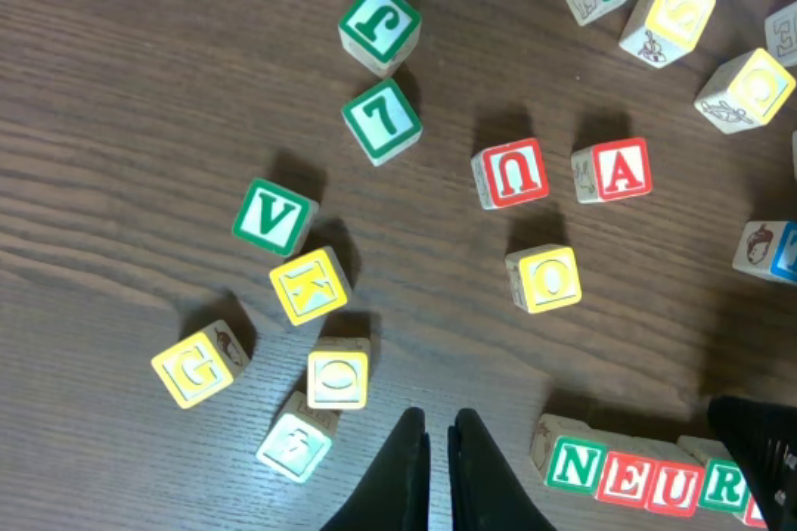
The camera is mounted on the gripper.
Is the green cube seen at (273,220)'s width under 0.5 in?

nope

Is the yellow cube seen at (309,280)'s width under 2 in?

yep

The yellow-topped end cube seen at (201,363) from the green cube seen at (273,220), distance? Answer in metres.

0.079 m

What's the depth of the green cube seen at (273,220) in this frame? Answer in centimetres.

23.2 cm

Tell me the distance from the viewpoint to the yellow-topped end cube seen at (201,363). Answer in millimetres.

235 mm

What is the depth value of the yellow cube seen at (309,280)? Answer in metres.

0.236 m

